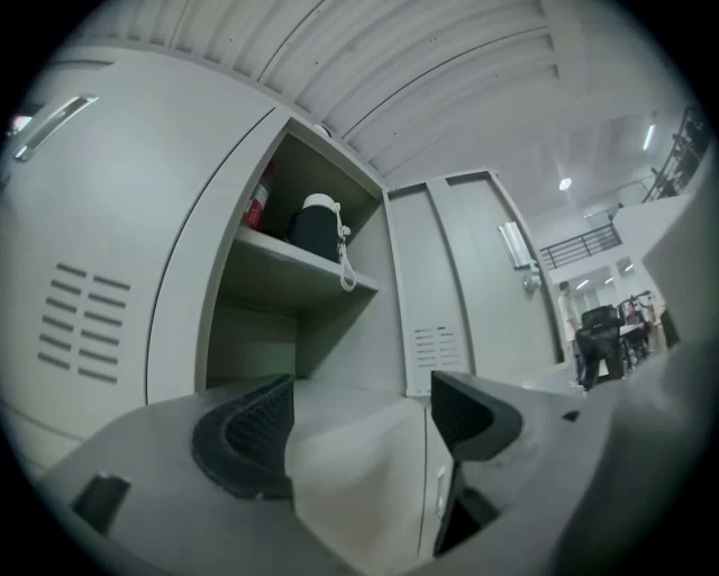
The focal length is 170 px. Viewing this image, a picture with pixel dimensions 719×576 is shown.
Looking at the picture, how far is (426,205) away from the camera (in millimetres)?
319

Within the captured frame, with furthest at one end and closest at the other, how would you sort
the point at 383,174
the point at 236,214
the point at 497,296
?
the point at 383,174 → the point at 497,296 → the point at 236,214

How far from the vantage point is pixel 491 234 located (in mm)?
253

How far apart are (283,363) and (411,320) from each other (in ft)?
1.309

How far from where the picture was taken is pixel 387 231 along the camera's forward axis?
34.4 centimetres

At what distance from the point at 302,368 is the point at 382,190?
0.511 m

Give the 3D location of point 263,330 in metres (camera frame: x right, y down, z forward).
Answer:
(-0.275, 0.113, 0.428)

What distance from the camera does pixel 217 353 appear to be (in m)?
0.330

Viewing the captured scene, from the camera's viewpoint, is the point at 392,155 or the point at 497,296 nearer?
the point at 497,296

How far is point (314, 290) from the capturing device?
31.2 centimetres

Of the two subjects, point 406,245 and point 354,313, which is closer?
point 406,245

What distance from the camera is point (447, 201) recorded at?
29.5cm

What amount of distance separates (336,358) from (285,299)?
17.3 centimetres

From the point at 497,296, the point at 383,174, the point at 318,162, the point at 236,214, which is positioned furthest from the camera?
the point at 383,174

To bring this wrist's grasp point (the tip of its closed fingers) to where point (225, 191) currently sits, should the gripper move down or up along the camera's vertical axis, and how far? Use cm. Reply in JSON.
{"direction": "up", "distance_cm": 13.6}

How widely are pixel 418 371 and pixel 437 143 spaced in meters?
1.579

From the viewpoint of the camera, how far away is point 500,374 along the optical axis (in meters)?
0.184

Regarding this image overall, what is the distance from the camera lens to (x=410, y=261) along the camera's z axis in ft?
0.978

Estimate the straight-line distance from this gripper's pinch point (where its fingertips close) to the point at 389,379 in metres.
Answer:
0.180

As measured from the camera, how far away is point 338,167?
29.5 centimetres

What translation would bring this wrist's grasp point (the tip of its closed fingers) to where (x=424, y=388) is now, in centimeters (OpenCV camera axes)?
(8.0, 8.8, 10.4)

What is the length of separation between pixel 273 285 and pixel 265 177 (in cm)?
19.8

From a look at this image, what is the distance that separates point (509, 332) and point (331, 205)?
37.3cm

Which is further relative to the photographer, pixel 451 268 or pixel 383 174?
pixel 383 174

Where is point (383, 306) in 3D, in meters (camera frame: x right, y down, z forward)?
(0.040, 0.031, 0.310)

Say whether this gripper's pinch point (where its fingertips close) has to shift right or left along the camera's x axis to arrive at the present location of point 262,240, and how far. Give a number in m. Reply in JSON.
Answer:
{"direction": "left", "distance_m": 0.124}

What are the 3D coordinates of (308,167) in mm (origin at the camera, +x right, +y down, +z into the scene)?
(-108, -246, 289)
